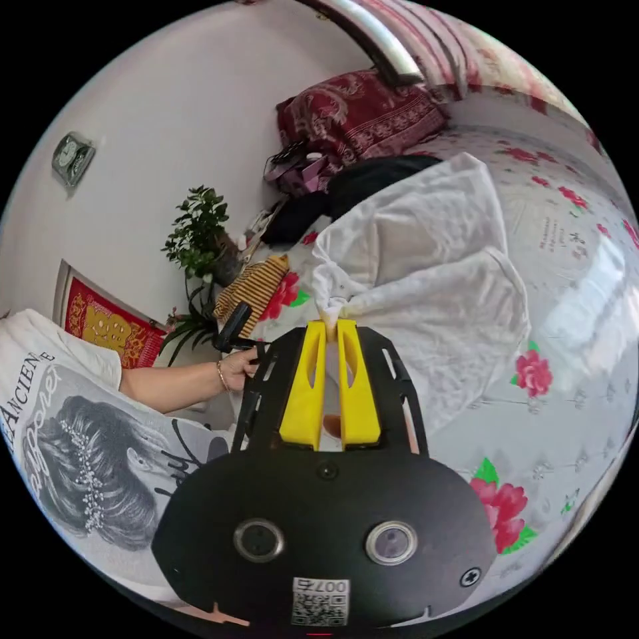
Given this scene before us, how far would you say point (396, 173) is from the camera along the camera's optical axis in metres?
0.31

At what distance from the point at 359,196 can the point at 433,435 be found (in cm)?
52.5

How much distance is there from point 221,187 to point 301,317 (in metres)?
1.15

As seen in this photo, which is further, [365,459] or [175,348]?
[175,348]

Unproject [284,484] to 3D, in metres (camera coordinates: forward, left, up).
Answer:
(0.040, 0.010, -0.045)

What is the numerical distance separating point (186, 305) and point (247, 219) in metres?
0.78

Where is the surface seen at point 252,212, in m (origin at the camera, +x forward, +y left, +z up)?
(1.154, 0.491, 0.814)

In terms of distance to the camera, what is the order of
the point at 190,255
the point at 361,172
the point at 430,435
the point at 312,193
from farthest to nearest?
1. the point at 312,193
2. the point at 190,255
3. the point at 361,172
4. the point at 430,435

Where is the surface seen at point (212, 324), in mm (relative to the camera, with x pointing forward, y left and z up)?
(1332, 854, 7)

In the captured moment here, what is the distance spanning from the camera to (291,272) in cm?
67.6

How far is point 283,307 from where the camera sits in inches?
23.56

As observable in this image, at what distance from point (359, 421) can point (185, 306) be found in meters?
1.49

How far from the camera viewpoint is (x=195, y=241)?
73.0 centimetres

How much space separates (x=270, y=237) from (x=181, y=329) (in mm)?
917

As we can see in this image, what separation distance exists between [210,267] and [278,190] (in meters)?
0.78

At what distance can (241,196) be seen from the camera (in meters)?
1.04

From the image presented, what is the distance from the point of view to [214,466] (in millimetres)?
43

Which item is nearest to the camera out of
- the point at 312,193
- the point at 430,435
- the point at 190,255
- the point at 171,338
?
the point at 430,435

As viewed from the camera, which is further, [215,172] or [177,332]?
[177,332]

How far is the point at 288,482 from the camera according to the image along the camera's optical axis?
0.135 ft

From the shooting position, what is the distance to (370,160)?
0.36 metres

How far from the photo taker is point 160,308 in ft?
3.45
